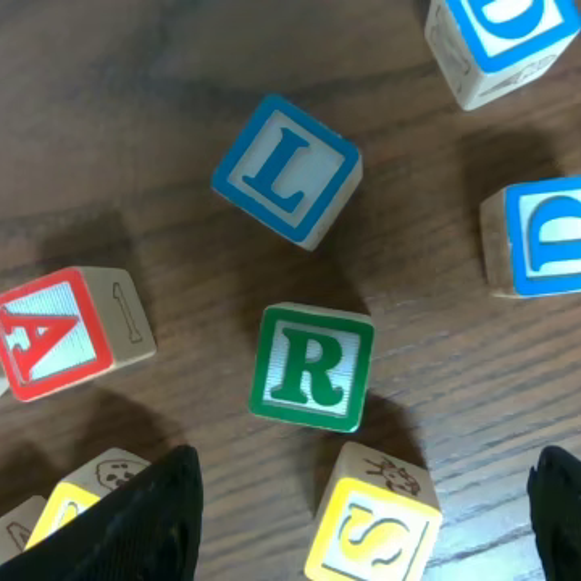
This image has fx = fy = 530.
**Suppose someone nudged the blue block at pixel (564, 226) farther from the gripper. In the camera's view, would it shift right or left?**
right

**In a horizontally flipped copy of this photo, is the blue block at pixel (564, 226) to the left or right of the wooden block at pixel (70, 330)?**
left

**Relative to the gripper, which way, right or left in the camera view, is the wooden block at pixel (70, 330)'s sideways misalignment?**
left

